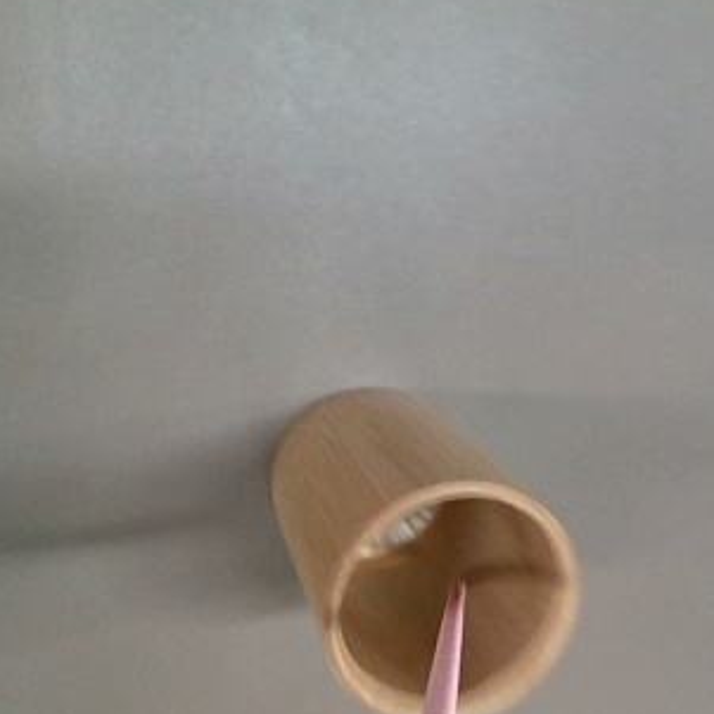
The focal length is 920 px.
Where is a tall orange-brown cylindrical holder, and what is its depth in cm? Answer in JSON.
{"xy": [392, 508], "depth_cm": 26.0}
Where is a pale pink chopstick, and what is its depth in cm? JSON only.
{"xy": [440, 710], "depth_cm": 19.3}
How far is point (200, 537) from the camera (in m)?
0.370
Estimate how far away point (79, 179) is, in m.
0.315
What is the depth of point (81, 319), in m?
0.329
